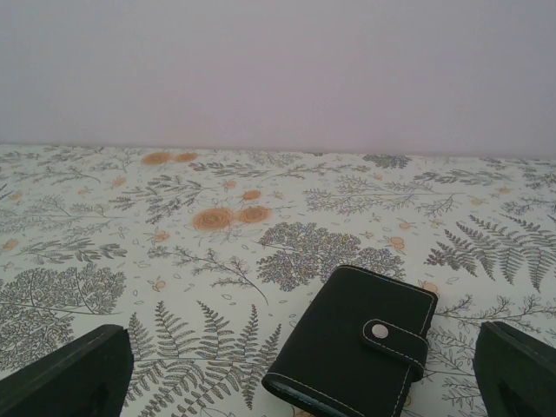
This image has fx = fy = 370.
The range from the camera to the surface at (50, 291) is 12.1 inches.
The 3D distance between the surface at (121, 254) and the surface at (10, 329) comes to 3.7 inches.
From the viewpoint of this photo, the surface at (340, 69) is 16.9 inches away.
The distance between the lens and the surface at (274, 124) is 19.1 inches.
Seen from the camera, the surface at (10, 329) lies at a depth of 10.9 inches.
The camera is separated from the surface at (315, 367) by 8.2 inches.
